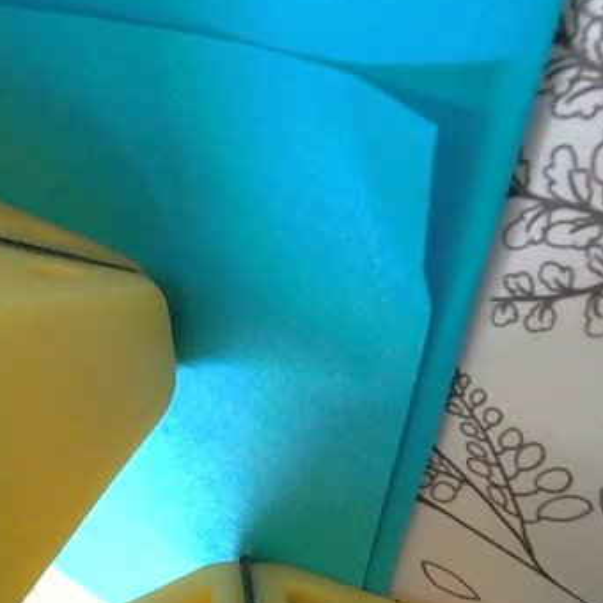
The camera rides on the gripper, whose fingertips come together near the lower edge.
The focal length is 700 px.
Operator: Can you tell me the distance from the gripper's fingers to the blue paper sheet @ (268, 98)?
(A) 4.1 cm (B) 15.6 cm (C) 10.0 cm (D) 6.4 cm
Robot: D
